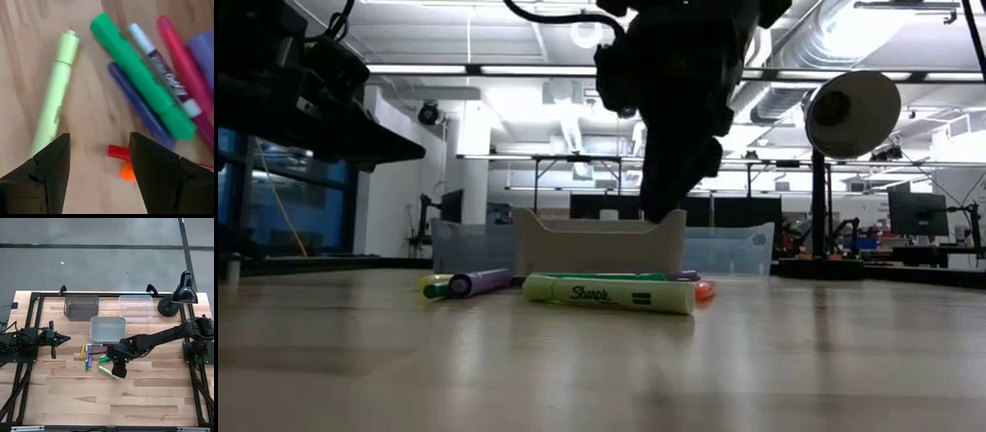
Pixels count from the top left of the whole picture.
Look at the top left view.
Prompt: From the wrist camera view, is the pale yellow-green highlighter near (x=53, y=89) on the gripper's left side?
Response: Yep.

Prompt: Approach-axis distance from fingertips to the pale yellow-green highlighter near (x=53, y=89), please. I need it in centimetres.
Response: 6.0 cm.

